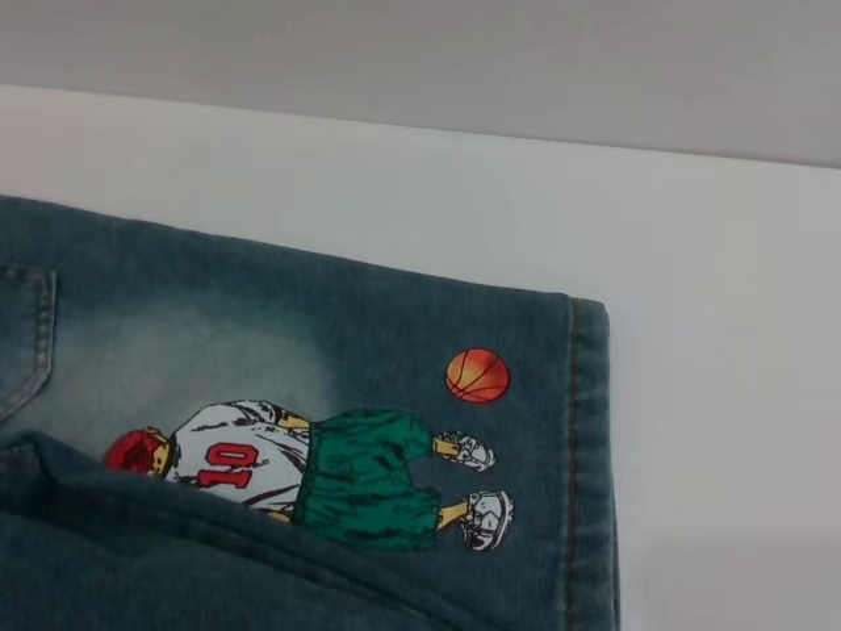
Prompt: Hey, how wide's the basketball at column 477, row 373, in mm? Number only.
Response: 26

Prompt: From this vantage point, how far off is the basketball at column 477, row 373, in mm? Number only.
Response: 349

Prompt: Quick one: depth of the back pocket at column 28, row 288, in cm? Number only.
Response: 37.3

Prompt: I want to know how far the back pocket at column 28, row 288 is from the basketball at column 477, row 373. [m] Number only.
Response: 0.212

